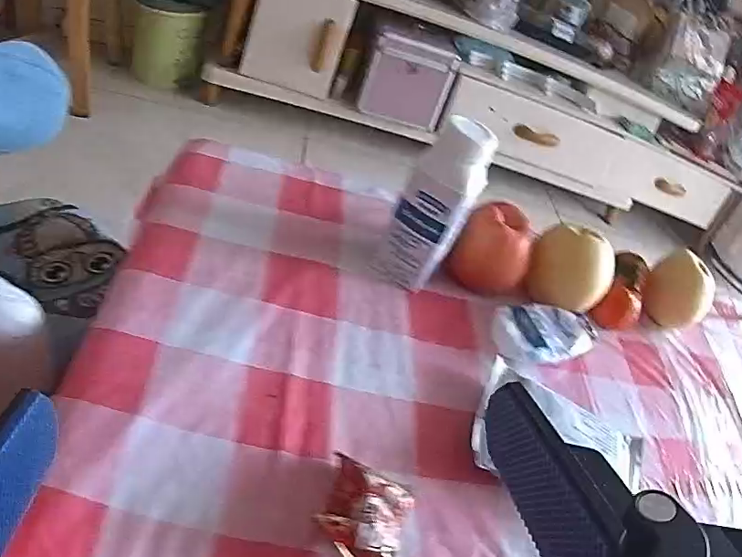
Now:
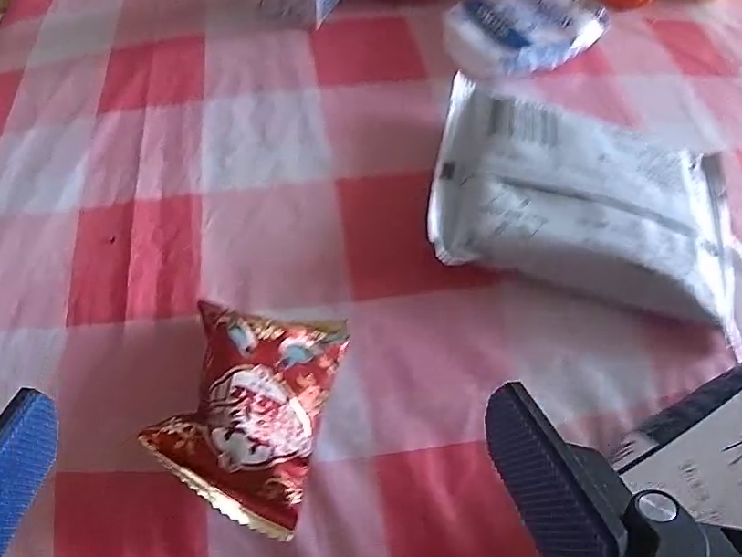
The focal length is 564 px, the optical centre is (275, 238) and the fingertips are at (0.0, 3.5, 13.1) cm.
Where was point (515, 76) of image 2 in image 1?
[529, 364]
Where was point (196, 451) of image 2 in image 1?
[348, 534]
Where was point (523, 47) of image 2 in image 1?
[541, 347]
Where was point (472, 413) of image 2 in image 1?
[474, 550]
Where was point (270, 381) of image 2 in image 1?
[385, 506]
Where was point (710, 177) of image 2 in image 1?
[633, 452]
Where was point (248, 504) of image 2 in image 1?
out of view
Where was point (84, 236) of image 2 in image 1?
[252, 386]
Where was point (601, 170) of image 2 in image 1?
[572, 434]
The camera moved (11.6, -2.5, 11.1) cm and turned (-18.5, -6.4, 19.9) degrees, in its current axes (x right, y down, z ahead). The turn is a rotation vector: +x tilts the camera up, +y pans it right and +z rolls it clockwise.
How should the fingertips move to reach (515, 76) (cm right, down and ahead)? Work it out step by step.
Same point in image 1: (529, 364)
Lens distortion: too large to triangulate
Depth by eye ≈ 25.9 cm
Right of the camera ≈ 12.2 cm
Down from the camera ≈ -8.2 cm
From the fingertips = (right, down, depth) − fingertips = (12.2, -8.2, 25.9) − (0.0, 3.5, 13.1) = (12.2, -11.7, 12.8) cm
Is that point where the fingertips would close? no
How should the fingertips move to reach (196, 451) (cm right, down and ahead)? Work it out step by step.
Same point in image 1: (348, 534)
Lens distortion: too large to triangulate
Depth by eye ≈ 14.9 cm
Right of the camera ≈ -2.2 cm
Down from the camera ≈ 6.0 cm
From the fingertips = (right, down, depth) − fingertips = (-2.2, 6.0, 14.9) − (0.0, 3.5, 13.1) = (-2.2, 2.5, 1.8) cm
Is that point where the fingertips would close? no
